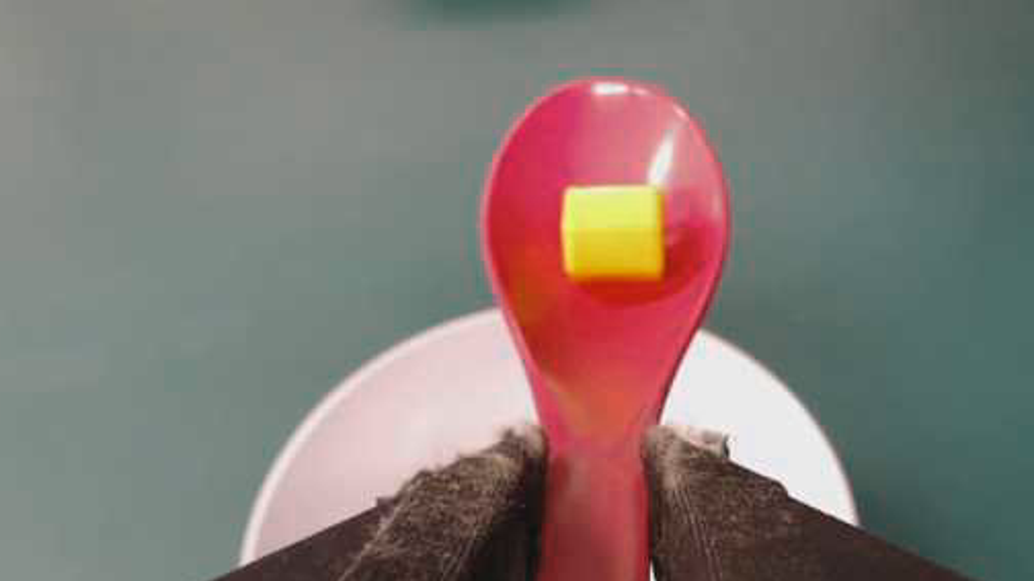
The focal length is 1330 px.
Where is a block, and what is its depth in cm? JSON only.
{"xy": [616, 233], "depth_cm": 17.7}
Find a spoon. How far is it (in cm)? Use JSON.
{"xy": [600, 290], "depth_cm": 17.6}
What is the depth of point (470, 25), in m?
0.55
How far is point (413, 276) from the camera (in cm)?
47.1
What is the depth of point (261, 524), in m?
0.33
